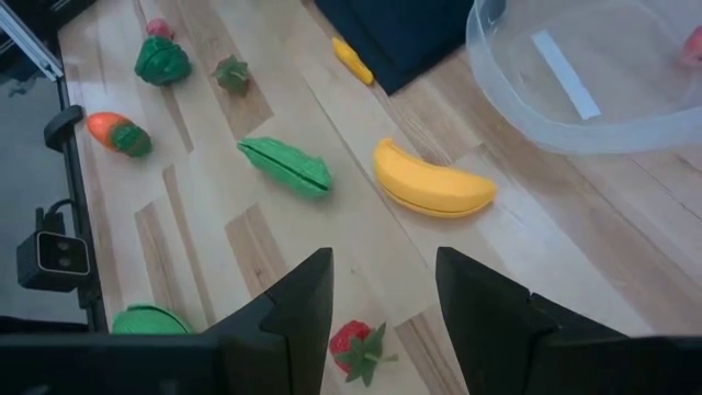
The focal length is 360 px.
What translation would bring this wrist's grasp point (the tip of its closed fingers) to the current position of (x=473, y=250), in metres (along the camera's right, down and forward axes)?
(0.075, 0.017, 0.143)

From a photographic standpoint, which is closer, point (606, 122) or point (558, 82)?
point (606, 122)

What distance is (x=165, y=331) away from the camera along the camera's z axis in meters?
0.269

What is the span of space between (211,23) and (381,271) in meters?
0.372

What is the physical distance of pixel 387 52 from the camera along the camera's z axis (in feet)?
1.056

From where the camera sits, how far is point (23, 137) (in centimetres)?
47.5

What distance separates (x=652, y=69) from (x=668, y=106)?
0.105ft

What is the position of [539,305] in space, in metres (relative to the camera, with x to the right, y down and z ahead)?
(0.036, 0.020, 0.068)

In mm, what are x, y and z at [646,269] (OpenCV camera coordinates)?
(180, 43, 217)

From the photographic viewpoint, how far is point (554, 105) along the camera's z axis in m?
0.266

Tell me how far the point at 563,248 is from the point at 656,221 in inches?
2.26

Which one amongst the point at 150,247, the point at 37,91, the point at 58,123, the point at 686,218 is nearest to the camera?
the point at 686,218

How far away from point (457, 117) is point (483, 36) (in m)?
0.063

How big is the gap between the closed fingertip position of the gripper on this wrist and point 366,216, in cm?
17.6

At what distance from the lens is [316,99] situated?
0.342 m

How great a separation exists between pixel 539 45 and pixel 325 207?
218 mm

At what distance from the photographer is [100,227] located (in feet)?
1.221

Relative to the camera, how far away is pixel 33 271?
303 mm

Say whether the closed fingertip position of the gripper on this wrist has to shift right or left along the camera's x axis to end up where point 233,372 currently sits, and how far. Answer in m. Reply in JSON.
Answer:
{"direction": "left", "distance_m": 0.024}

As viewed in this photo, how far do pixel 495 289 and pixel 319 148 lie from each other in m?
0.261

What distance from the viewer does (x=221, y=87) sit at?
1.275ft

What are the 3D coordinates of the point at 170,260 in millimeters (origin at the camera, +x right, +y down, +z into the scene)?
(-169, 56, 329)

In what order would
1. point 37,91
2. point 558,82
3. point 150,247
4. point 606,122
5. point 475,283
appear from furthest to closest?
1. point 37,91
2. point 150,247
3. point 558,82
4. point 606,122
5. point 475,283

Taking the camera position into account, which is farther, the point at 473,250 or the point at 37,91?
the point at 37,91

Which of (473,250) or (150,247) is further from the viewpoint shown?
(150,247)

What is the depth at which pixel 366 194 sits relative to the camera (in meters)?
0.292

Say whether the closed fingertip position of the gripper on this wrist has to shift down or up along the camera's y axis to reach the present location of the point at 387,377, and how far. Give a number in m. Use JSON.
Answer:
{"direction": "down", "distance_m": 0.102}
